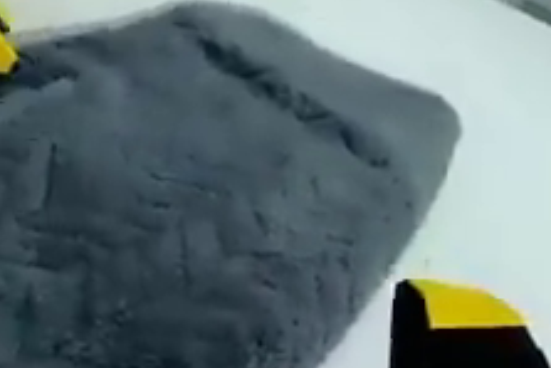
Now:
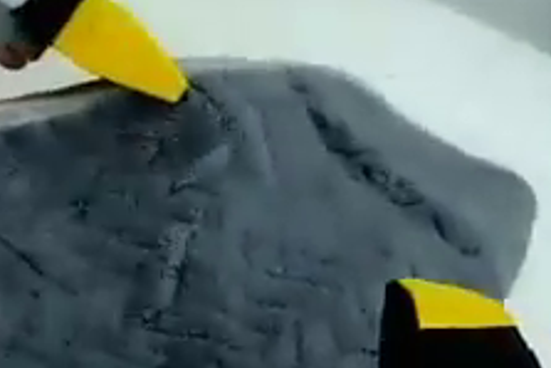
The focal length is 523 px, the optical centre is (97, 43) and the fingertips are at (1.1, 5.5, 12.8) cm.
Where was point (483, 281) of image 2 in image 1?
[394, 193]
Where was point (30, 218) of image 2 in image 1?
out of view
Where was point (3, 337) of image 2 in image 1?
out of view
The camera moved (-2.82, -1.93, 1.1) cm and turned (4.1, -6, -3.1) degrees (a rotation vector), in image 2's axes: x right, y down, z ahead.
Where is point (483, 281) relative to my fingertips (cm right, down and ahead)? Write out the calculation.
Match in image 1: (394, 193)
Lens distortion: too large to triangulate
Depth by eye ~ 16.9 cm
Right of the camera ~ 17.4 cm
Down from the camera ~ 10.7 cm
From the fingertips = (right, down, depth) - fingertips = (17.4, 10.7, 16.9) - (1.1, 5.5, 12.8) = (16.3, 5.2, 4.1) cm
Between the fingers? no
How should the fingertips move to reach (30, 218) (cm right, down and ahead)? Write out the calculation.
Match in image 1: out of view, so can't triangulate
Depth by eye ~ 18.0 cm
Right of the camera ~ -2.4 cm
Down from the camera ~ 6.3 cm
From the fingertips = (right, down, depth) - fingertips = (-2.4, 6.3, 18.0) - (1.1, 5.5, 12.8) = (-3.5, 0.8, 5.2) cm
Between the fingers? no
